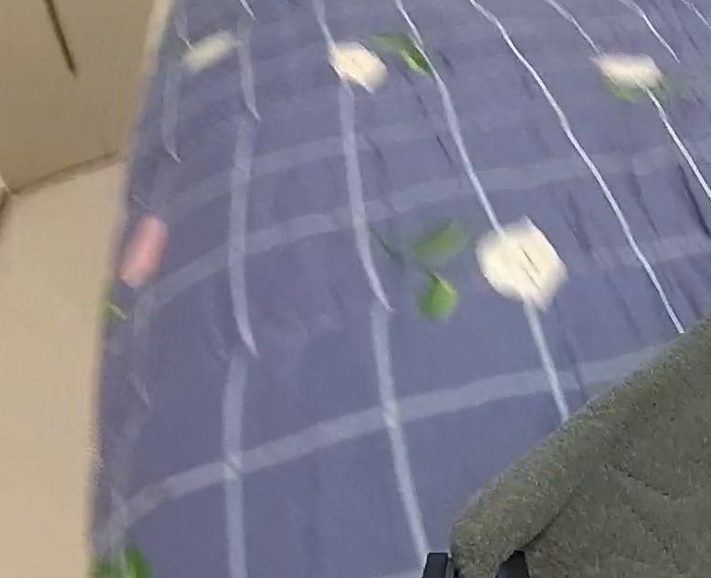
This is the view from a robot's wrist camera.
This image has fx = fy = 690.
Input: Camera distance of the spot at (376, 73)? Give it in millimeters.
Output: roughly 494 mm
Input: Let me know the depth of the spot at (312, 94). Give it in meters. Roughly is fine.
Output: roughly 0.49 m
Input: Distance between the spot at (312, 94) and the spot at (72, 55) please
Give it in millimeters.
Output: roughly 1123 mm
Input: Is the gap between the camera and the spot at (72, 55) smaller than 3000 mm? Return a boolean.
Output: true
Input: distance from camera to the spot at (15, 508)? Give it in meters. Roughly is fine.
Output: roughly 0.94 m
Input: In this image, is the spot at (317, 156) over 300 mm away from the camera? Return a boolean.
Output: true
